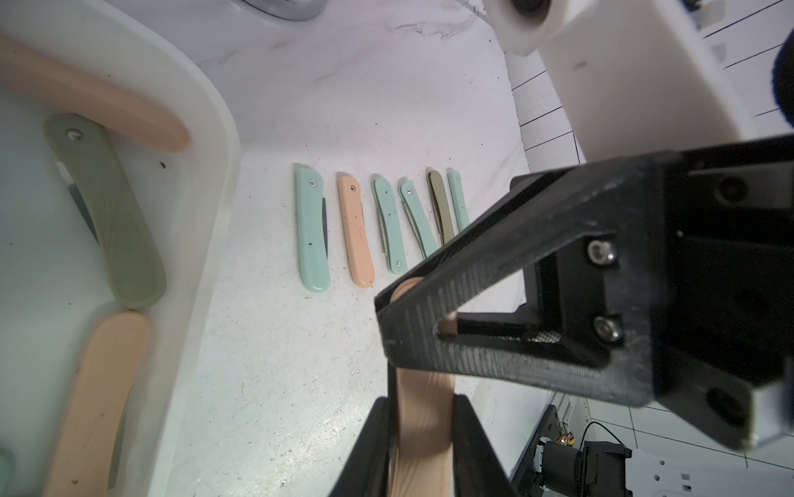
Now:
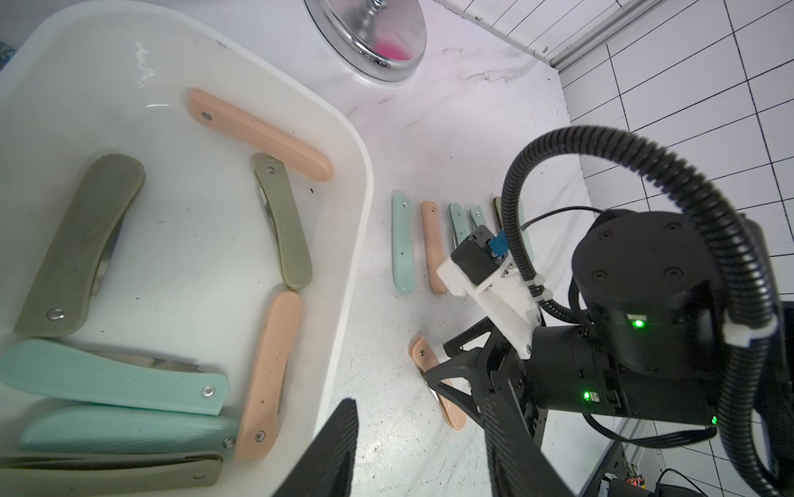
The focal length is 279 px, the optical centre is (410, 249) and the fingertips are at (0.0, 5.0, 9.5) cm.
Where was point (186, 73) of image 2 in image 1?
out of view
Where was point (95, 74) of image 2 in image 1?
out of view
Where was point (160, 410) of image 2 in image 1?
out of view
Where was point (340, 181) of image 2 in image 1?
[200, 149]
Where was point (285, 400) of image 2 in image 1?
[123, 467]
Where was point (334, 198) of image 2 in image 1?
[194, 175]
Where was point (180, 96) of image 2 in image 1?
out of view
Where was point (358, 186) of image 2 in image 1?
[218, 155]
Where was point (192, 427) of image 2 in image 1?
out of view
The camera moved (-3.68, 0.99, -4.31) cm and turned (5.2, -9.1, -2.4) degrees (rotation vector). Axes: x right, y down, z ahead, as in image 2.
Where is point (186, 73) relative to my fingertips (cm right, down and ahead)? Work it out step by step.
In image 1: out of view, so can't triangulate
Depth: about 17.0 cm
Right of the camera: about -13.7 cm
Down from the camera: about -10.0 cm
Offset = (right, down, depth) - fingertips = (-13.7, -10.0, 17.0) - (0.0, 5.0, 9.5) = (-13.7, -15.0, 7.5) cm
Between the fingers? no
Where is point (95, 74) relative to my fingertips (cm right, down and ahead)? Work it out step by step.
In image 1: out of view, so can't triangulate
Depth: about 14.3 cm
Right of the camera: about -16.2 cm
Down from the camera: about -8.4 cm
Offset = (right, down, depth) - fingertips = (-16.2, -8.4, 14.3) - (0.0, 5.0, 9.5) = (-16.2, -13.4, 4.8) cm
Between the fingers? no
